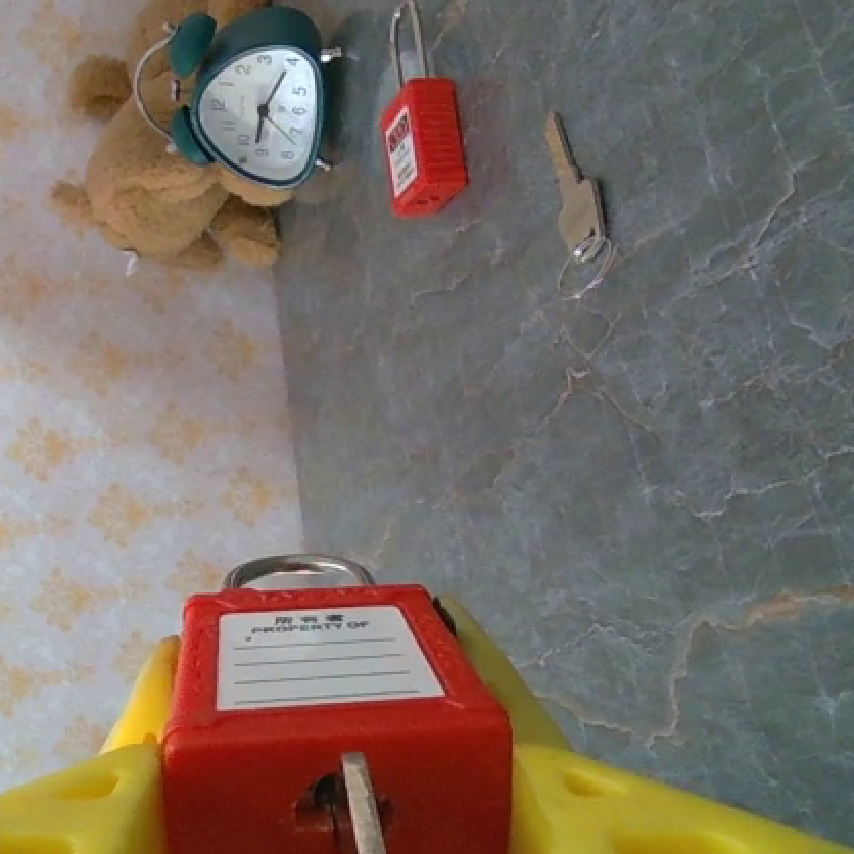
Operator: If the camera rolled a full turn around its lens axis, which side of the image would the green alarm clock be on, left or right?
Robot: Left.
Operator: Pushing the key at (x=581, y=195) from its left side in the image, would it travel toward the middle or the edge of the photo?
Robot: The edge.
Operator: Suppose the camera were aimed squarely at the key at (x=581, y=195). Which way, left or right, should it pan to center the red padlock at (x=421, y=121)?
Robot: Left.
Operator: A person stands in front of the camera, facing it. Which of their hands, right or left, is farther from the green alarm clock?
Robot: Left.
